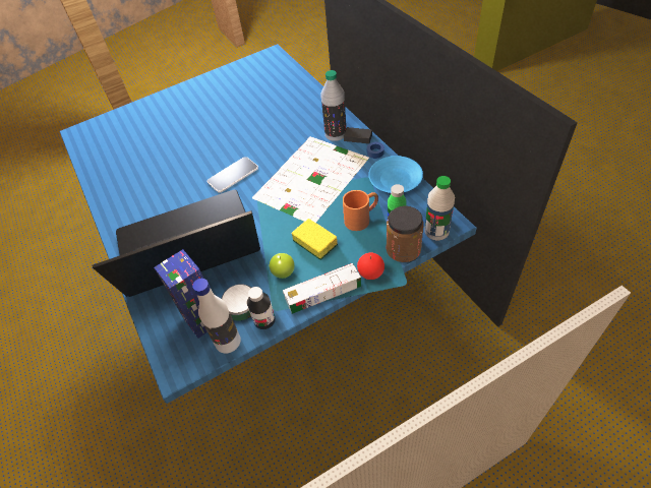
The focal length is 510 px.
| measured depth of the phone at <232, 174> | 1.5 metres |
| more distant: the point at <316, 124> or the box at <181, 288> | the point at <316, 124> |
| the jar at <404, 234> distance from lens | 1.2 metres |
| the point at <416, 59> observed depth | 1.6 metres |
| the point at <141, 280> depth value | 1.2 metres |
